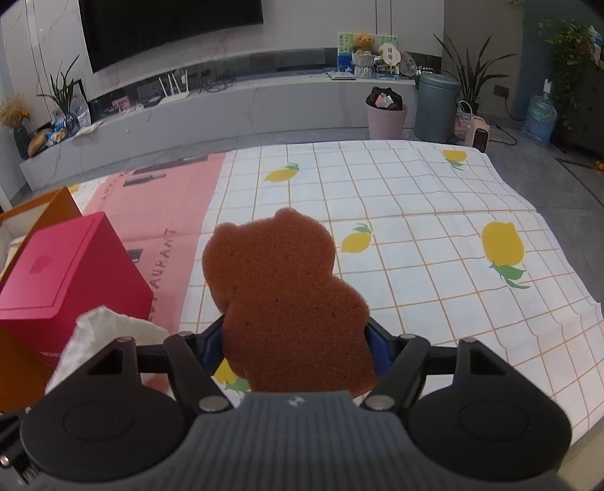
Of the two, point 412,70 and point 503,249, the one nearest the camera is point 503,249.
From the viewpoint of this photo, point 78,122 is 4.7 feet away.
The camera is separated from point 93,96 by 4.6 feet.
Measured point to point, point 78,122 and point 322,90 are 5.8 feet apart.
